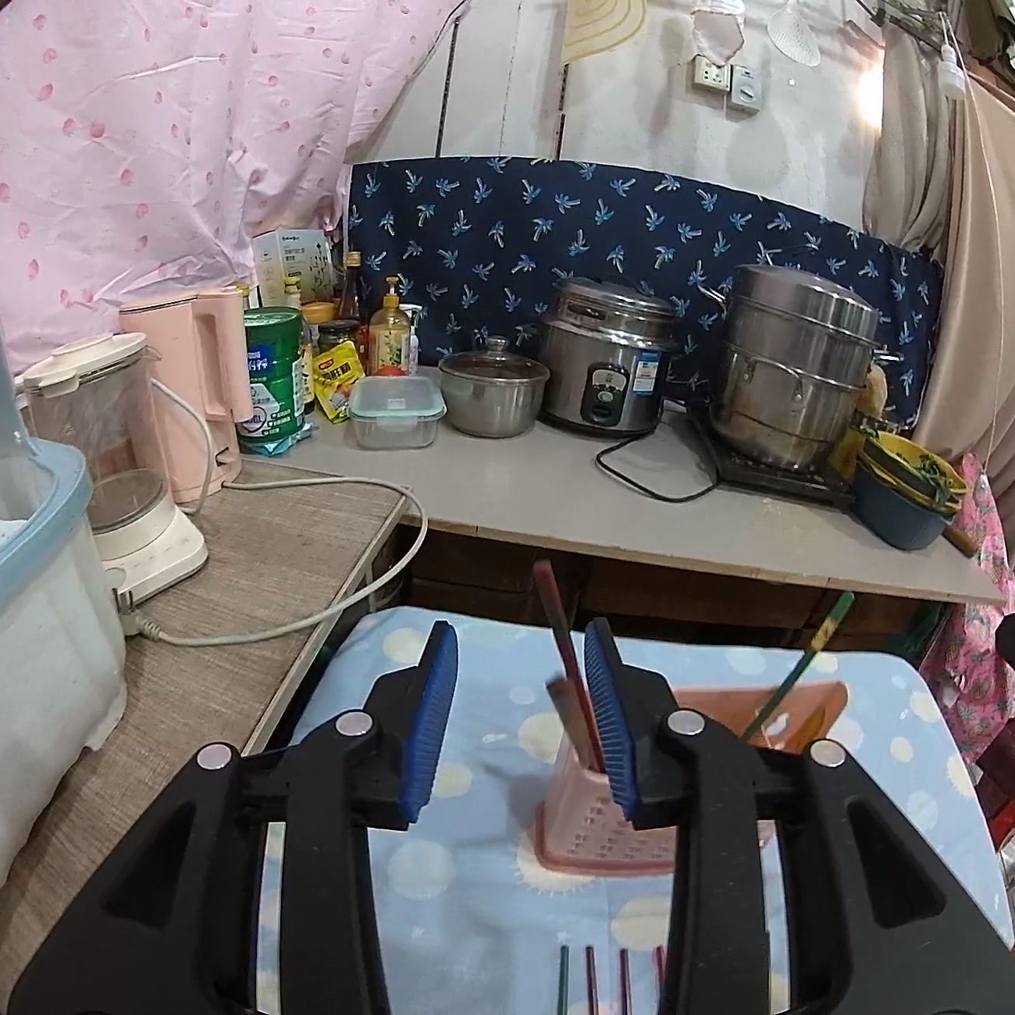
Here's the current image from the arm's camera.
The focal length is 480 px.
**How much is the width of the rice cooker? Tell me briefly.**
Probably around 22.8 cm.

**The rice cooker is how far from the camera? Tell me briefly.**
75.0 cm from the camera.

